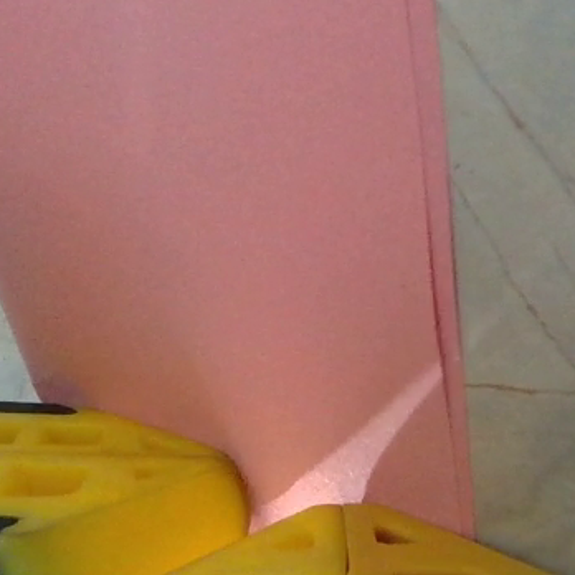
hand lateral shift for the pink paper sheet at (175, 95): 0.8 in to the left
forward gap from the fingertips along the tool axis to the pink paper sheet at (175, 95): 0.4 in
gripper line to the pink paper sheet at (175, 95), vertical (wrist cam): 2.4 in up
